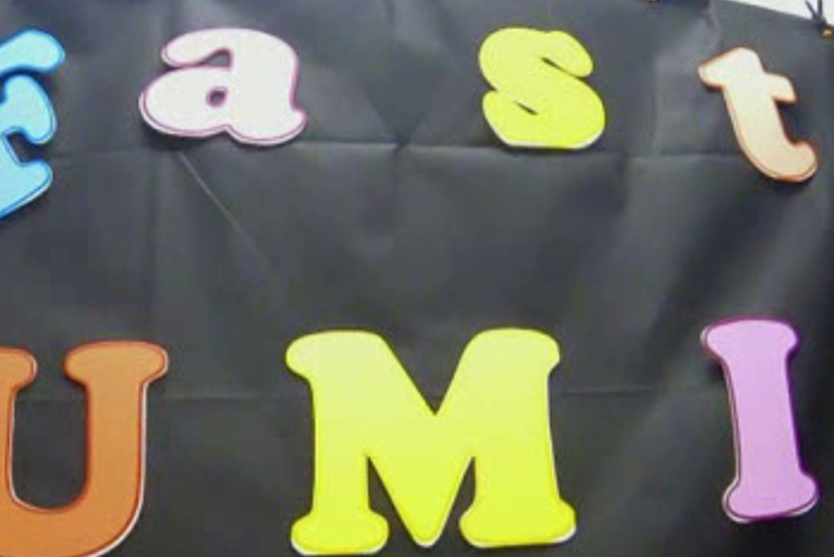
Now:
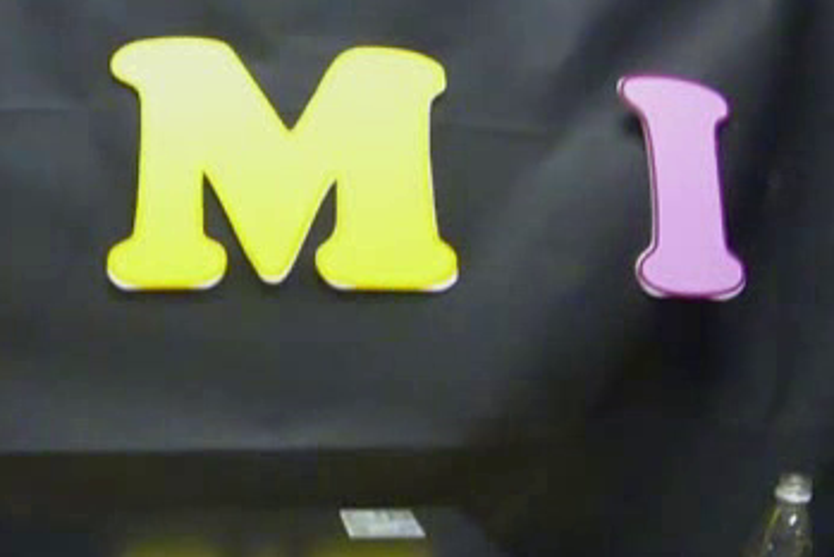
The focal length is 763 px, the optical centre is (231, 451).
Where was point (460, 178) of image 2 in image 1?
[574, 441]
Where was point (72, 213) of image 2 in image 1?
[261, 491]
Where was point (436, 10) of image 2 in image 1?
[547, 281]
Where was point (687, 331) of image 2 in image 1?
[770, 545]
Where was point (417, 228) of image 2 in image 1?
[541, 491]
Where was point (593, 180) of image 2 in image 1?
[685, 427]
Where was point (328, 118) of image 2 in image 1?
[465, 400]
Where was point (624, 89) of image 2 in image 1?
[707, 339]
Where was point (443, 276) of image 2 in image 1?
[563, 530]
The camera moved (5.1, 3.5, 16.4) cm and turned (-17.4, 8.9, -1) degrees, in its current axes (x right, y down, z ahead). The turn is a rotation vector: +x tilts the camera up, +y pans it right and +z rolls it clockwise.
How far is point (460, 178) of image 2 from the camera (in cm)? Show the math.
In image 1: (574, 441)
Lens distortion: too large to triangulate
Depth ≈ 66.8 cm
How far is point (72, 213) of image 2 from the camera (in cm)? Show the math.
In image 1: (261, 491)
Lens distortion: too large to triangulate
Depth ≈ 64.3 cm
